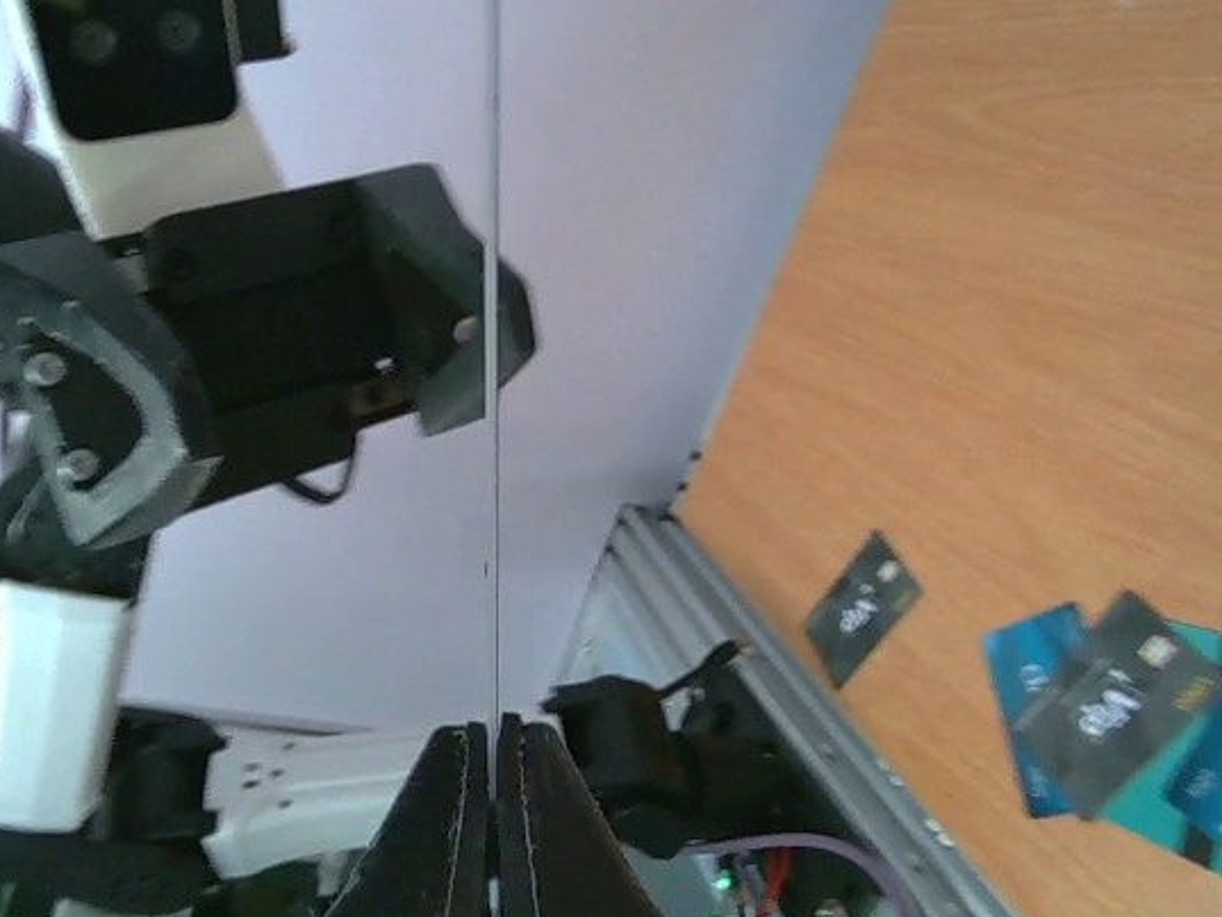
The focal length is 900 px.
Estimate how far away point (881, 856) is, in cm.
45.8
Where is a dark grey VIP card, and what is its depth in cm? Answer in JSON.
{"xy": [874, 590], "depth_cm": 51.2}
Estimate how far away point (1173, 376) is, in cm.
37.5
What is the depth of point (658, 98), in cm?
67.3
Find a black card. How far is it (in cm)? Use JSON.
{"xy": [1127, 692], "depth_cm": 36.4}
